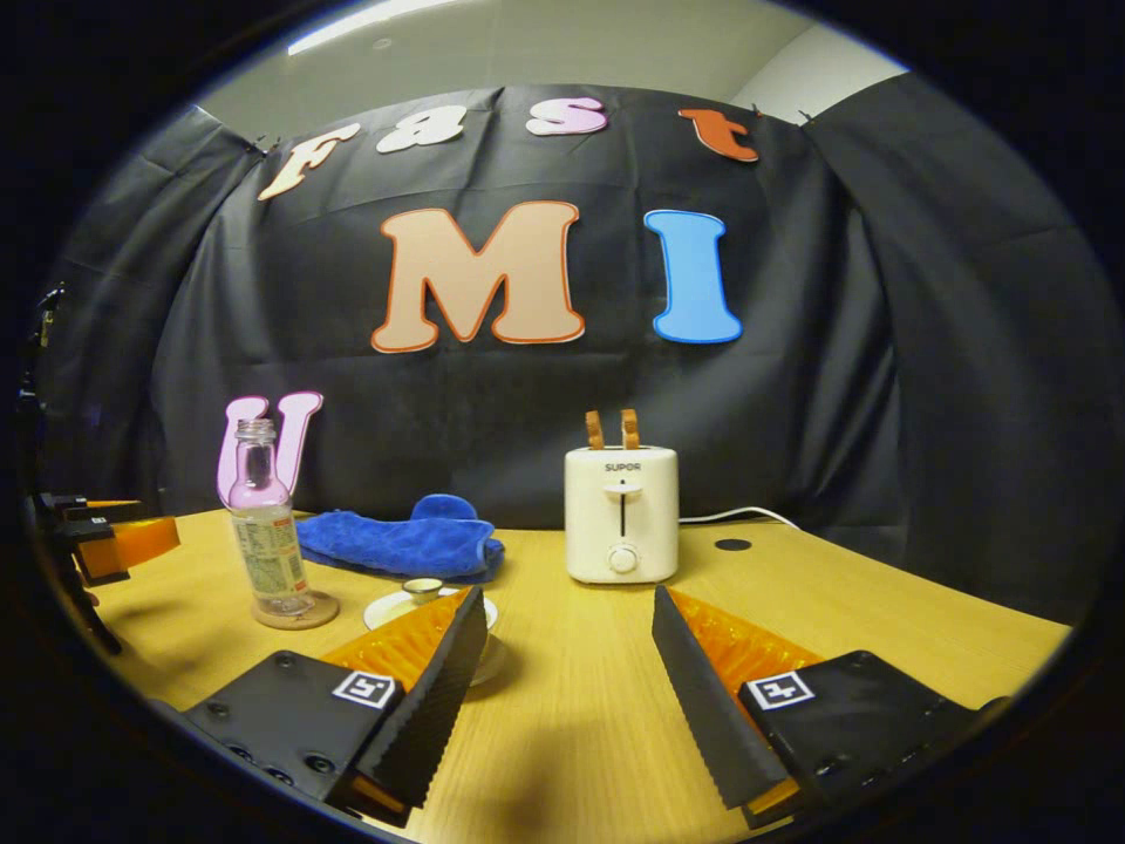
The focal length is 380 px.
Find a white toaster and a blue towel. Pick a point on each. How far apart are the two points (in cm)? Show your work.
White toaster: at (618, 478), depth ≈ 40.9 cm
Blue towel: at (441, 546), depth ≈ 43.1 cm
Difference in the image plane ≈ 24.0 cm
Depth difference = 43.1 - 40.9 = 2.2 cm
Total distance = √(difference in the image plane² + depth difference²) = √(24.0² + 2.2²) = 24.1 cm
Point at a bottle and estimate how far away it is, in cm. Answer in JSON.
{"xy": [258, 494], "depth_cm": 24.4}
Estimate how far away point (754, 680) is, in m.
0.064
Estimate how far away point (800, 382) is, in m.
0.631
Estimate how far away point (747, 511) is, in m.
0.669
